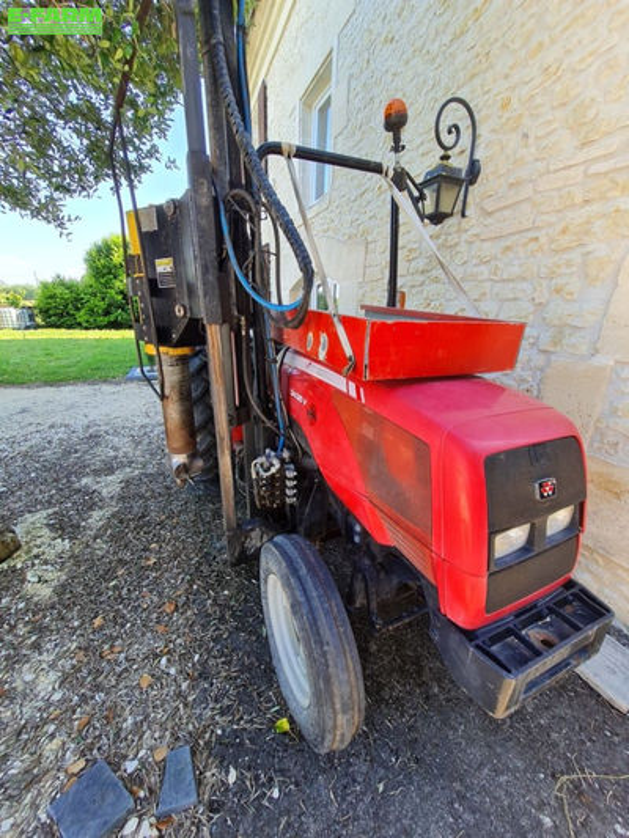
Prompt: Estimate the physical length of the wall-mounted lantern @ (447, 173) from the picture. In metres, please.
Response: 0.68

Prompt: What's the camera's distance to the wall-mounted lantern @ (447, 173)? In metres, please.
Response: 2.26

